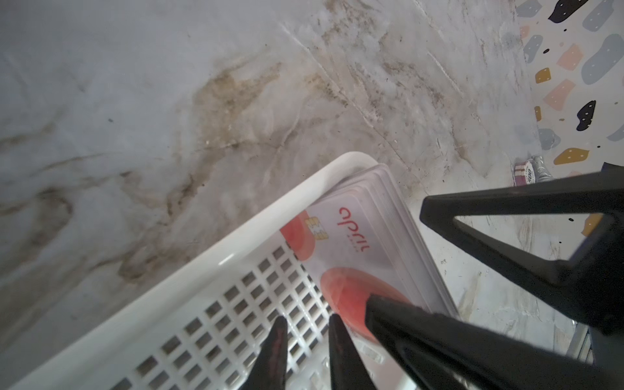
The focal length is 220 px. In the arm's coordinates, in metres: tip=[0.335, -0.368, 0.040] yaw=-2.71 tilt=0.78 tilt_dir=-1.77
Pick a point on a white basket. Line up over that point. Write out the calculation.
White basket: at (183, 339)
Spot straight below the gripper: (283, 315)
Gap right in the image ≈ -0.045 m
Gap up in the image ≈ -0.002 m
Image right, in the arm's axes = (cos(yaw), sin(yaw)) = (cos(-2.71), sin(-2.71)) = (-0.908, -0.418)
Image up, in the arm's axes = (-sin(yaw), cos(yaw)) = (0.418, -0.908)
Move = gap right × image right + gap up × image up = -0.045 × (-0.908, -0.418) + (-0.002) × (0.418, -0.908) = (0.040, 0.021) m
Target = tip + move = (0.335, -0.368) + (0.040, 0.021) = (0.375, -0.347) m
Distance to move = √(0.040² + 0.021²) = 0.045 m
Lined up before the move (within 0.02 m)? 0.045 ≥ 0.02, so no
